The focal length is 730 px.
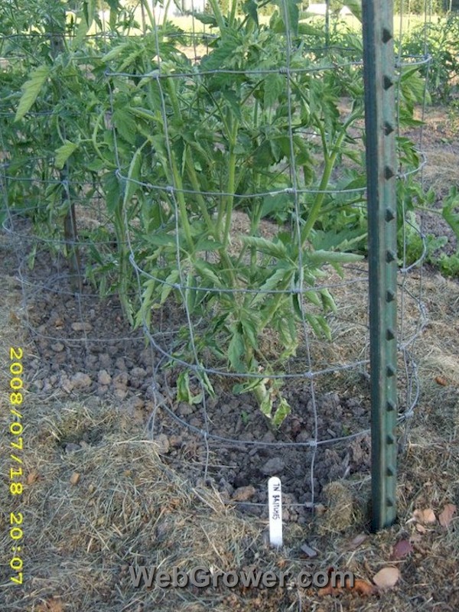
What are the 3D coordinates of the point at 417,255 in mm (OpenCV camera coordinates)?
(1010, -273, 3906)

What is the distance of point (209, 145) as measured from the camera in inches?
84.3

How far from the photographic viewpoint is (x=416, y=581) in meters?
1.88

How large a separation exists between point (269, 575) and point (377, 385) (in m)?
0.58

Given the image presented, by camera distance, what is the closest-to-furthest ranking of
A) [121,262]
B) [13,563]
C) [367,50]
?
[367,50]
[13,563]
[121,262]

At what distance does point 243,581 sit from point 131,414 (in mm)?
835

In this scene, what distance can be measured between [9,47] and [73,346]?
4.16 feet

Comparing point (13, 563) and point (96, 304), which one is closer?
point (13, 563)

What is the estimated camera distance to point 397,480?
2174mm

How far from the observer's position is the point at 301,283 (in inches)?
77.8

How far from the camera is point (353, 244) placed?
221 centimetres

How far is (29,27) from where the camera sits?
9.91 feet

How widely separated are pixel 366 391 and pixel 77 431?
1.04 m

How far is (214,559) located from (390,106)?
1.25 meters

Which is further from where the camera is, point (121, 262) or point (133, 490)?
point (121, 262)

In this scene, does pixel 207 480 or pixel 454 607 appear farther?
pixel 207 480

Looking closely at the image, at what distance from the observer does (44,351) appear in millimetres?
3055

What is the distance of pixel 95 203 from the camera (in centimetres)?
469

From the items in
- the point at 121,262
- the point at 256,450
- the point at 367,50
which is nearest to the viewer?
the point at 367,50

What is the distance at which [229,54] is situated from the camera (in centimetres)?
177

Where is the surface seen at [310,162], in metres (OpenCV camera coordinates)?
(0.24, -0.42, 2.15)

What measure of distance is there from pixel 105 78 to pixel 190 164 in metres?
0.49

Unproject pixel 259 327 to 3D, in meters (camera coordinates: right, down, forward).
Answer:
(0.09, 0.06, 2.16)
